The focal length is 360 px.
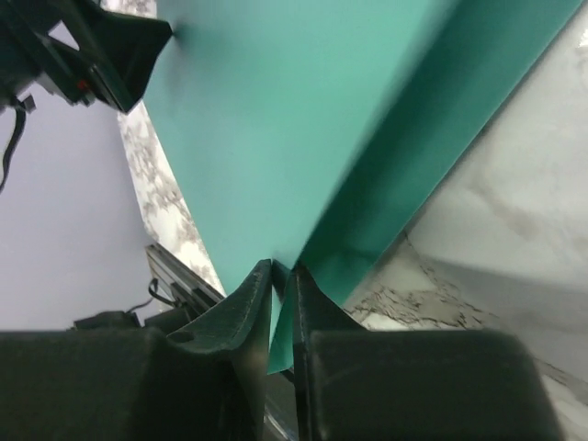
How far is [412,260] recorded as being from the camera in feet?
0.49

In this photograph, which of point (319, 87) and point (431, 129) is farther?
point (319, 87)

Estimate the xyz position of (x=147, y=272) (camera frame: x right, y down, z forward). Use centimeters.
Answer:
(-30.8, 10.3, 74.2)

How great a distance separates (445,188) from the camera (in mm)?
127

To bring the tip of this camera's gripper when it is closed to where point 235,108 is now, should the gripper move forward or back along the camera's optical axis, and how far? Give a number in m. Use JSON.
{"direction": "forward", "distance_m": 0.051}

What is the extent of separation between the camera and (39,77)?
0.795 ft

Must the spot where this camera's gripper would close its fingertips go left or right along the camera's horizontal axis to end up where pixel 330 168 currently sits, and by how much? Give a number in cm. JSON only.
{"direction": "right", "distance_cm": 1.9}

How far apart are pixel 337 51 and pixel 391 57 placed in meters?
0.03

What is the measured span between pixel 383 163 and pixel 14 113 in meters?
0.69

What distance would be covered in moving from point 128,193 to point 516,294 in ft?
2.31

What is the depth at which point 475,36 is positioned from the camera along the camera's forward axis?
96 millimetres

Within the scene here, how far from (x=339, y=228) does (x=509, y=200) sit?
60mm

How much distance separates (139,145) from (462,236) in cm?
51.7

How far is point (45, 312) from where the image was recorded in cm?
65.3

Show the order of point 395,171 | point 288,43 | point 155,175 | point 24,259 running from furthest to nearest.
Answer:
point 24,259, point 155,175, point 288,43, point 395,171

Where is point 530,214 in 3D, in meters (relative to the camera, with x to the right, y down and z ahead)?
(0.069, -0.002, 0.106)

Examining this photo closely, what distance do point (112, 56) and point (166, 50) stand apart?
0.06 meters

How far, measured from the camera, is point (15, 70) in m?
0.22

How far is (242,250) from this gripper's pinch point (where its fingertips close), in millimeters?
55

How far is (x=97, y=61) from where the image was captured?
0.23m

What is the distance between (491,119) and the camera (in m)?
0.11

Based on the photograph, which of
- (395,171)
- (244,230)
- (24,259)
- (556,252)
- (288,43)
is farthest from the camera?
(24,259)

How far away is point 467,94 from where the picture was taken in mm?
104

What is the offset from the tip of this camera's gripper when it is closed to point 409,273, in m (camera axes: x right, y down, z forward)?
(0.054, 0.002, 0.003)

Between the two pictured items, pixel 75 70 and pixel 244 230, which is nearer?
pixel 244 230

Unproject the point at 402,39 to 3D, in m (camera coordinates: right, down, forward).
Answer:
(0.032, -0.055, 0.108)

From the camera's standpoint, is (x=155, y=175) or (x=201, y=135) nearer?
(x=201, y=135)
